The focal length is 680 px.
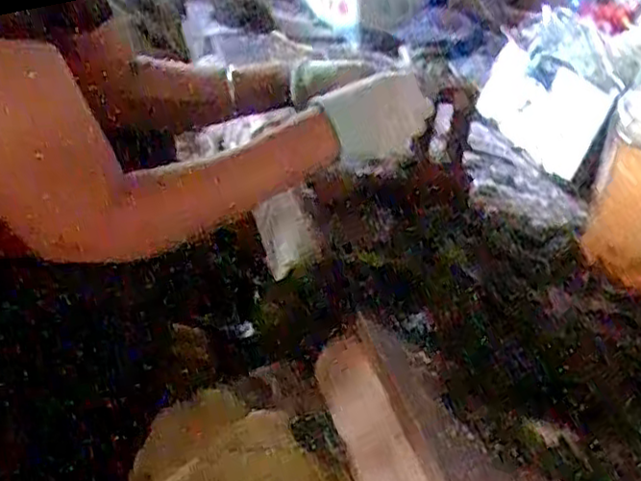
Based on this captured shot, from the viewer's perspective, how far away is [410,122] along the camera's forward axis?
0.750 m

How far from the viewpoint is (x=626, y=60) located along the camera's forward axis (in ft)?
3.113

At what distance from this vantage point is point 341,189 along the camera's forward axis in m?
0.769

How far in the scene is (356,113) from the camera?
27.56 inches

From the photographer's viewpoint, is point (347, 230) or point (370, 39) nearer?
point (347, 230)

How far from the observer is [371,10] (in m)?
1.467

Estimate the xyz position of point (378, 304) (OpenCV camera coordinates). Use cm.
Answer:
(7.7, 8.5, 91.2)

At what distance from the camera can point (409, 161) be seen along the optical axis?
2.592 ft

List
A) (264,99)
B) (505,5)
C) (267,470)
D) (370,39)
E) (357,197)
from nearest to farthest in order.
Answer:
1. (267,470)
2. (357,197)
3. (264,99)
4. (505,5)
5. (370,39)

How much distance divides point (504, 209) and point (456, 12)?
0.637 metres

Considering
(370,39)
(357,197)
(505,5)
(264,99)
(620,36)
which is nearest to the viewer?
(357,197)

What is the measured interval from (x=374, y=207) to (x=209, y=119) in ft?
0.980

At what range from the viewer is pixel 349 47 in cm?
157.7

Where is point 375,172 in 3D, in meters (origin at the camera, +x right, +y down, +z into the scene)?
(0.062, -0.077, 0.778)

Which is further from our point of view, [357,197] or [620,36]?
[620,36]

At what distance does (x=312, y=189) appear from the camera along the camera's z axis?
29.23 inches

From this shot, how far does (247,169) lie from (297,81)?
26.8cm

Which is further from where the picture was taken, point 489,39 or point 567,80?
point 489,39

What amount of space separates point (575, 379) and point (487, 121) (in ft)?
2.069

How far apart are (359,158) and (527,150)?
371 millimetres

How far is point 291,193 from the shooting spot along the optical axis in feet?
2.358

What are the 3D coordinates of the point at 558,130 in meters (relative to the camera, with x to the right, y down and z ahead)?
(0.339, -0.157, 0.975)

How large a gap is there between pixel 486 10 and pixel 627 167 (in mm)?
771
